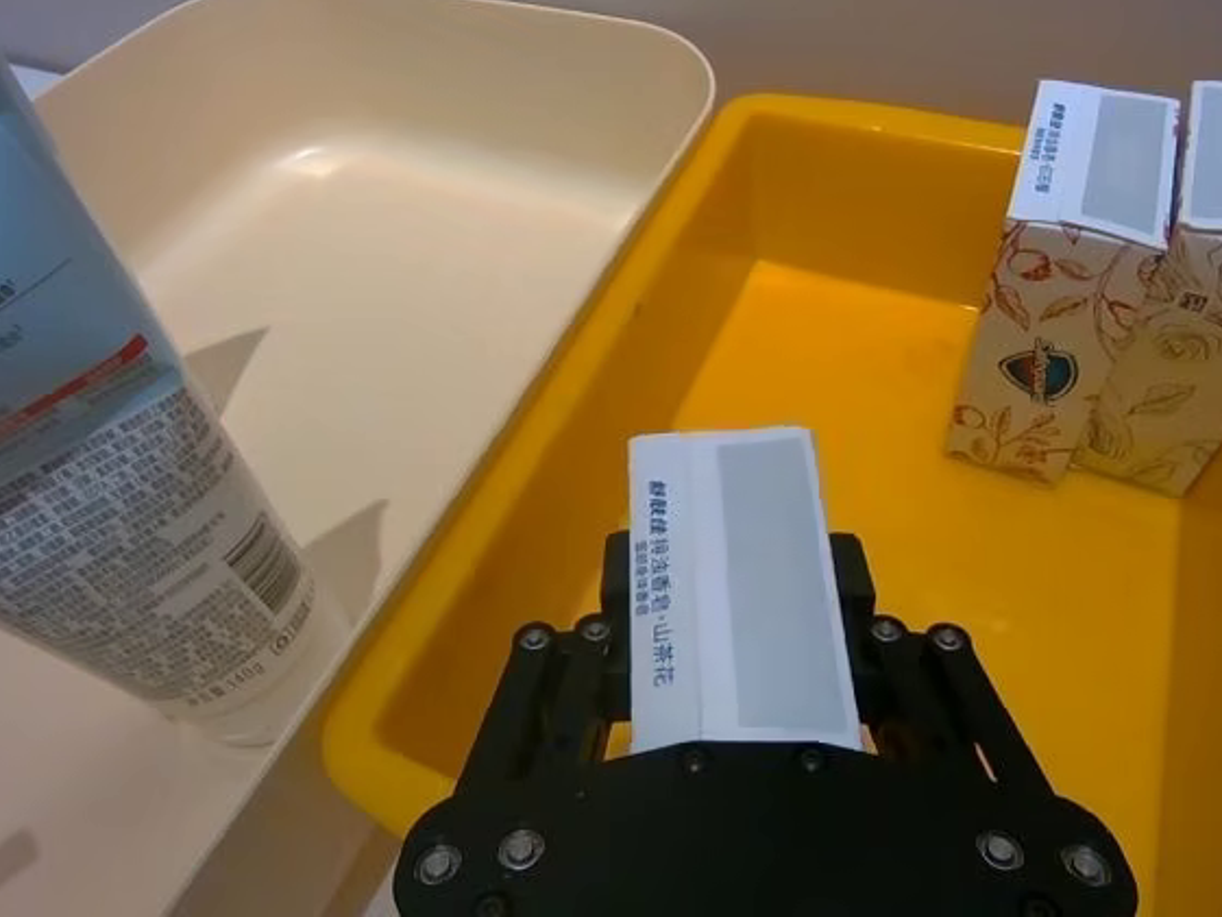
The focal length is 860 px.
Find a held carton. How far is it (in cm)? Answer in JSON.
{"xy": [724, 528], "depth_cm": 14.9}
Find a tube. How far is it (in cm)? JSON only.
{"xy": [92, 462], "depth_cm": 16.5}
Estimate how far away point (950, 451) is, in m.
0.269
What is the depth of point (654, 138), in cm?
33.7
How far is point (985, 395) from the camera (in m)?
0.244
